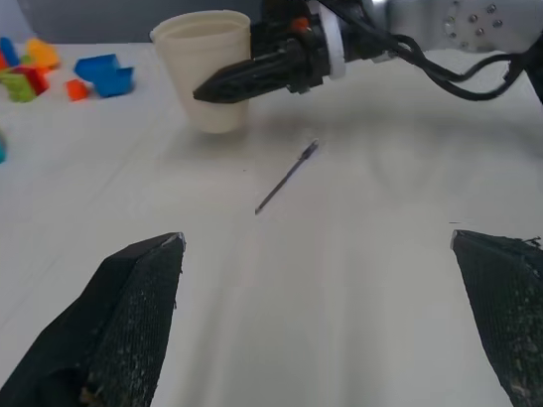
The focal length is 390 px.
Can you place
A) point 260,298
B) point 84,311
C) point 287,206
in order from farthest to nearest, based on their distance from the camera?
point 287,206
point 260,298
point 84,311

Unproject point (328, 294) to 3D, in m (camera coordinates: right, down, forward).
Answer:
(0.035, 0.057, 0.244)

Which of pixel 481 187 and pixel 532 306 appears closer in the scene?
pixel 532 306

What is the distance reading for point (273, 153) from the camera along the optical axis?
0.362 m

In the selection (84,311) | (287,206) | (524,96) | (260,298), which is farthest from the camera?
(524,96)

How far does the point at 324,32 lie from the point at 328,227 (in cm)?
13.8

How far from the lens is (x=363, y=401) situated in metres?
0.195

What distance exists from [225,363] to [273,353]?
0.089 ft

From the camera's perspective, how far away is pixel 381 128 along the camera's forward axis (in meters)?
0.372

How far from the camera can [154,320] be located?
0.082 m

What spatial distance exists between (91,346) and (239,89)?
251 mm

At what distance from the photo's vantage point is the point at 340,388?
201mm

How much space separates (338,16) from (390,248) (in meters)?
0.165

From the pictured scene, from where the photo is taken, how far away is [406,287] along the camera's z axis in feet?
0.788

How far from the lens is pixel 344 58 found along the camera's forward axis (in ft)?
0.944

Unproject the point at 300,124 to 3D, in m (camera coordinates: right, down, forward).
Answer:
(0.029, -0.079, 0.394)

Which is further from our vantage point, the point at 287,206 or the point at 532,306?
the point at 287,206

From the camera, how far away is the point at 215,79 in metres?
0.287

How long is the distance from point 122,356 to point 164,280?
0.078ft

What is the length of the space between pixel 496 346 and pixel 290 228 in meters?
0.212

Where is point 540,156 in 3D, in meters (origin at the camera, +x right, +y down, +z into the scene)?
(0.227, -0.040, 0.320)

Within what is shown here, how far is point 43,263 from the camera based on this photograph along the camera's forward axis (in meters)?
0.298
